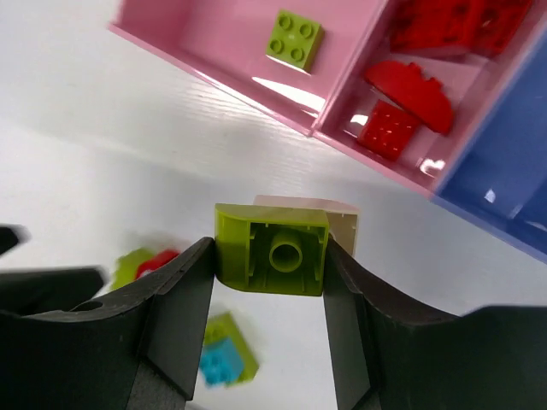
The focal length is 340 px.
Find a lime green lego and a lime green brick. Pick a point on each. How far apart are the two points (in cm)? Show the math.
Lime green lego: pixel (270, 247), depth: about 13.5 cm
Lime green brick: pixel (220, 326), depth: about 30.6 cm
Difference in the image plane: about 10.8 cm
Depth difference = 30.6 - 13.5 = 17.1 cm
Straight-line distance = sqrt(difference in the image plane^2 + depth difference^2) = sqrt(10.8^2 + 17.1^2) = 20.2 cm
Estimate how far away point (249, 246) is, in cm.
12.9
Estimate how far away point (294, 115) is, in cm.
24.6
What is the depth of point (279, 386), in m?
0.32
